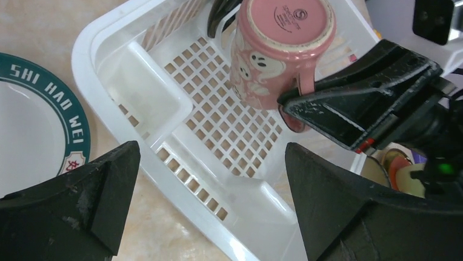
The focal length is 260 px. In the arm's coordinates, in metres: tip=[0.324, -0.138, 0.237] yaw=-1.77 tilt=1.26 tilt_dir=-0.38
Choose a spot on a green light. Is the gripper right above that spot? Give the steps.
Green light: pixel (446, 168)
Going straight down, the gripper lands at: (167, 166)
Gap right in the image ≈ 0.281 m
Gap up in the image ≈ 0.007 m
Image right, in the arm's axes = (cos(yaw), sin(yaw)) = (cos(-1.77), sin(-1.77)) = (-0.198, -0.980)
Image up, in the arm's axes = (-sin(yaw), cos(yaw)) = (0.980, -0.198)
Move = gap right × image right + gap up × image up = 0.281 × (-0.198, -0.980) + 0.007 × (0.980, -0.198) = (-0.049, -0.277) m
New position = tip + move = (0.324, -0.138) + (-0.049, -0.277) = (0.275, -0.415) m
Length of the move = √((-0.049)² + (-0.277)²) = 0.281 m
Lined up (within 0.02 m)? 0.281 ≥ 0.02, so no
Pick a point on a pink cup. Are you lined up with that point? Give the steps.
Pink cup: pixel (286, 23)
Going straight down, the gripper lands at: (167, 166)
Gap right in the image ≈ 0.075 m
Gap up in the image ≈ 0.116 m
Image right, in the arm's axes = (cos(yaw), sin(yaw)) = (cos(-1.77), sin(-1.77)) = (-0.198, -0.980)
Image up, in the arm's axes = (-sin(yaw), cos(yaw)) = (0.980, -0.198)
Move = gap right × image right + gap up × image up = 0.075 × (-0.198, -0.980) + 0.116 × (0.980, -0.198) = (0.099, -0.096) m
New position = tip + move = (0.324, -0.138) + (0.099, -0.096) = (0.423, -0.234) m
Length of the move = √(0.099² + (-0.096)²) = 0.138 m
Lined up (within 0.02 m)? 0.138 ≥ 0.02, so no
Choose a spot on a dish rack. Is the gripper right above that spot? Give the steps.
Dish rack: pixel (151, 66)
Going straight down, the gripper lands at: (167, 166)
Gap right in the image ≈ -0.011 m
Gap up in the image ≈ 0.105 m
Image right, in the arm's axes = (cos(yaw), sin(yaw)) = (cos(-1.77), sin(-1.77)) = (-0.198, -0.980)
Image up, in the arm's axes = (-sin(yaw), cos(yaw)) = (0.980, -0.198)
Move = gap right × image right + gap up × image up = -0.011 × (-0.198, -0.980) + 0.105 × (0.980, -0.198) = (0.105, -0.010) m
New position = tip + move = (0.324, -0.138) + (0.105, -0.010) = (0.429, -0.148) m
Length of the move = √(0.105² + (-0.010)²) = 0.105 m
Lined up (within 0.02 m)? 0.105 ≥ 0.02, so no
